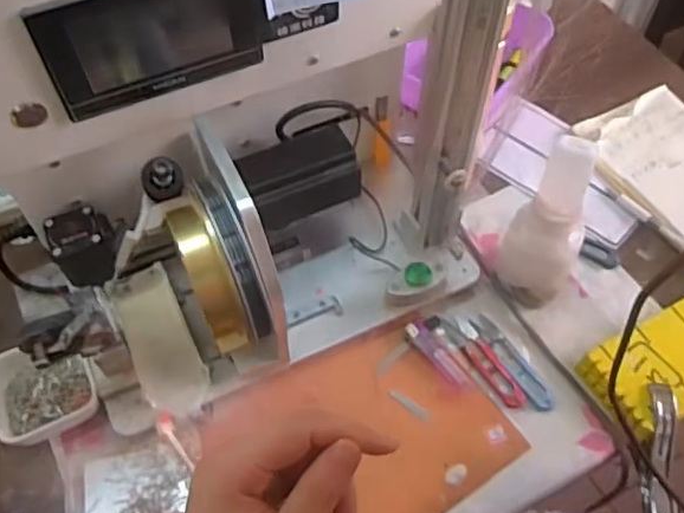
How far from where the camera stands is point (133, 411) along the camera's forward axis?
0.543 m

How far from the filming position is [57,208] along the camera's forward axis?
1.772ft

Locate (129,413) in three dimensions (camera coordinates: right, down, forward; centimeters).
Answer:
(-17.4, 12.9, 54.2)

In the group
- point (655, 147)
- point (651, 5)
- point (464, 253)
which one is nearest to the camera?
point (464, 253)

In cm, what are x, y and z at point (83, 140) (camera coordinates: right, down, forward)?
(-18.1, -8.2, 46.3)

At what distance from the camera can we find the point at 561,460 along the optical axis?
1.779 ft

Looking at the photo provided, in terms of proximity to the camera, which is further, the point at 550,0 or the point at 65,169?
the point at 550,0

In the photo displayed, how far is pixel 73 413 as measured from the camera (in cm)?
53.5

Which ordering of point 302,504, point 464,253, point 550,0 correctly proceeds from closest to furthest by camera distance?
1. point 302,504
2. point 464,253
3. point 550,0

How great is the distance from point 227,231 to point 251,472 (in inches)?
6.89

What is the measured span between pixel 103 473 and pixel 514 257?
1.266ft

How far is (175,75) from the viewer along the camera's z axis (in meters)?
0.451

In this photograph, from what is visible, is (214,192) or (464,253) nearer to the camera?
(214,192)

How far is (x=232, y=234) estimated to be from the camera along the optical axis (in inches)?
16.51

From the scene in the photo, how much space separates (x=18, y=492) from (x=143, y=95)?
12.97 inches

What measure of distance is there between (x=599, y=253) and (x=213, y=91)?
395 mm

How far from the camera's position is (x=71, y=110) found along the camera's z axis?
1.412 feet

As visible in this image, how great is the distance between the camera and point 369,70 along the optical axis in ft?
1.983

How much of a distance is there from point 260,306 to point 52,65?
194 millimetres

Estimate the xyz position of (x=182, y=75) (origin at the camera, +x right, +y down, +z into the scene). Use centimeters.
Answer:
(-10.9, -12.4, 45.3)

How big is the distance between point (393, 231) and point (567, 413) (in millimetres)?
225

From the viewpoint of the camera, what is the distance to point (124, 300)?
0.584 meters

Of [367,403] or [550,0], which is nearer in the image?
[367,403]
